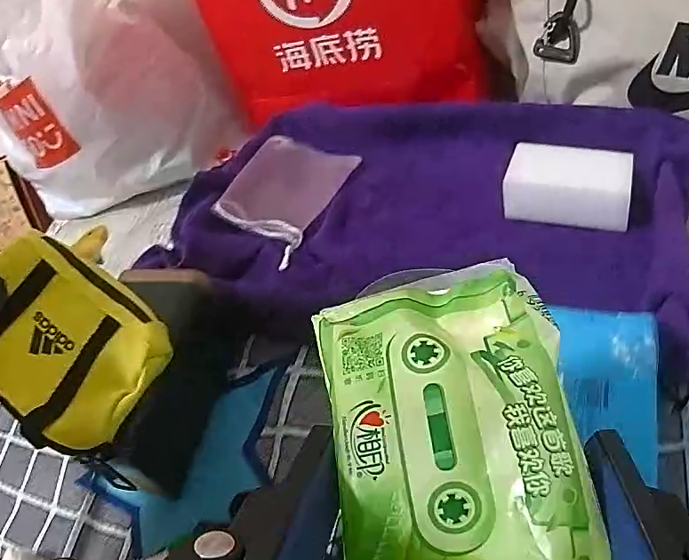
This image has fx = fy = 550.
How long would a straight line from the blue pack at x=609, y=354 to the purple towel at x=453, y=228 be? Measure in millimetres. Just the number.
174

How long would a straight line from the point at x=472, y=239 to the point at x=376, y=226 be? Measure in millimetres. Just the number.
71

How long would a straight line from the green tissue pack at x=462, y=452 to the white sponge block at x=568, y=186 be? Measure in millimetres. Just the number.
259

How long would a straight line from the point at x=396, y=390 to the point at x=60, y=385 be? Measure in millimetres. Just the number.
168

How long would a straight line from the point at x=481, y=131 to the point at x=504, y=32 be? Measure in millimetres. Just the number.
87

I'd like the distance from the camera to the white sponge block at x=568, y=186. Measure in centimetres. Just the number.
31.0

